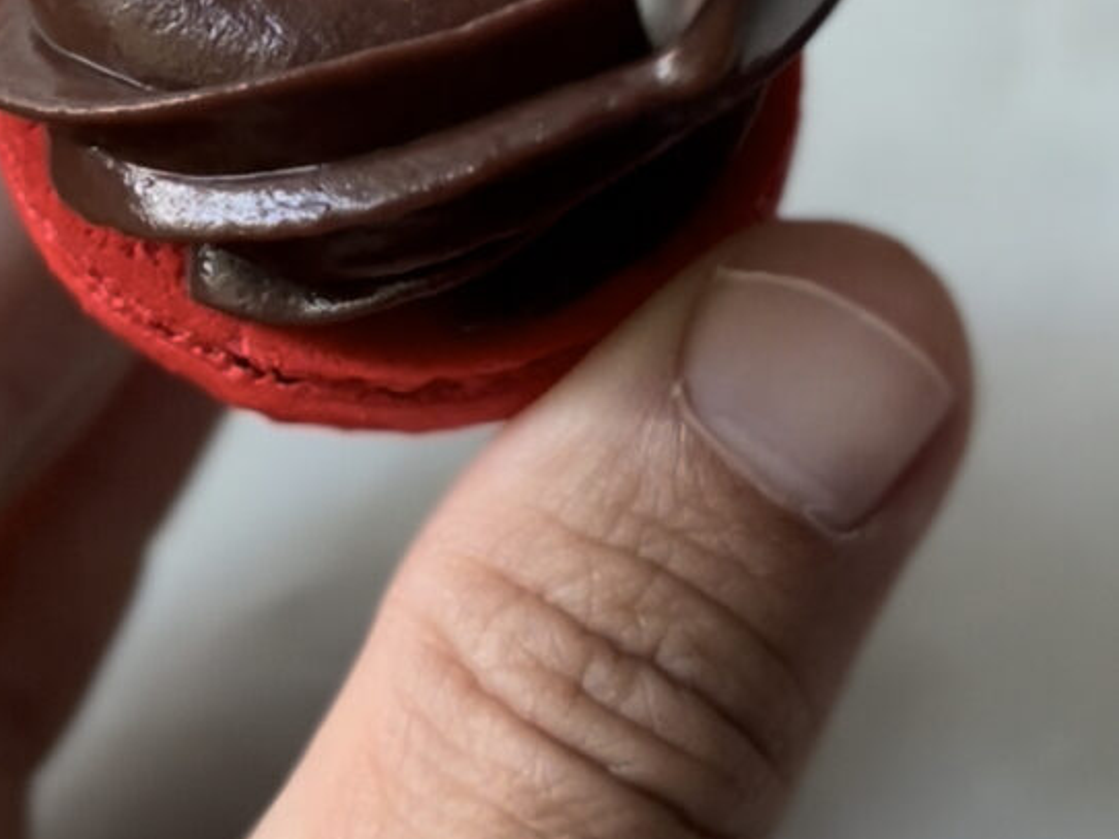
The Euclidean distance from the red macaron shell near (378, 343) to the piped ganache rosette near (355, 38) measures 2cm.
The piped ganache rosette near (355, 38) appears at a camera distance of 15cm.
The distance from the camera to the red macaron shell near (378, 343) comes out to 16cm.
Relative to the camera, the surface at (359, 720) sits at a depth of 17cm.
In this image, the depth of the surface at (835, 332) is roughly 16cm.
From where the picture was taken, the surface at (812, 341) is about 16cm away.
